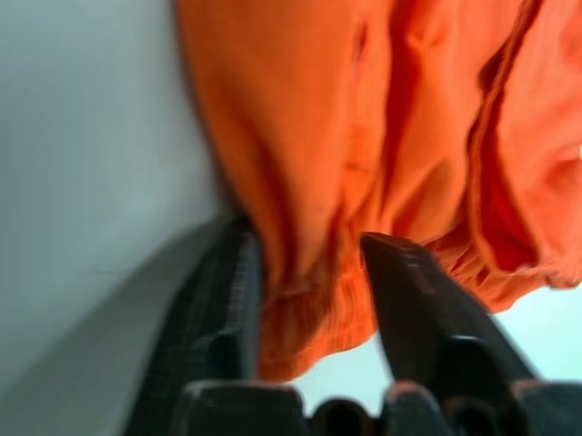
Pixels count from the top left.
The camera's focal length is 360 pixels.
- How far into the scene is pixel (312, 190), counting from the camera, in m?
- 0.081 metres
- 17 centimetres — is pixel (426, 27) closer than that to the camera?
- yep
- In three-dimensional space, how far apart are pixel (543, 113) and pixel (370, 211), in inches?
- 3.7 inches
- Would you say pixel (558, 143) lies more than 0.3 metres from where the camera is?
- nope
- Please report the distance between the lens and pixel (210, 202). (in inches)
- 3.3 inches
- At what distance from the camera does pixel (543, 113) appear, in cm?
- 14.1 centimetres
